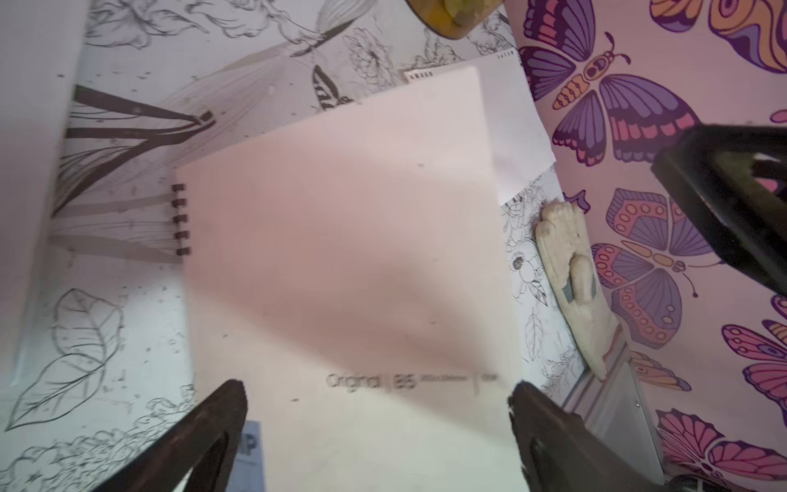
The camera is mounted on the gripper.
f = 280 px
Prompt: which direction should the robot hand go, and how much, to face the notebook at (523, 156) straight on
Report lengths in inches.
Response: right by 8.1 in, then up by 0.4 in

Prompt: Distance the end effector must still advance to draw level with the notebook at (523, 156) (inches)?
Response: 13.5 in

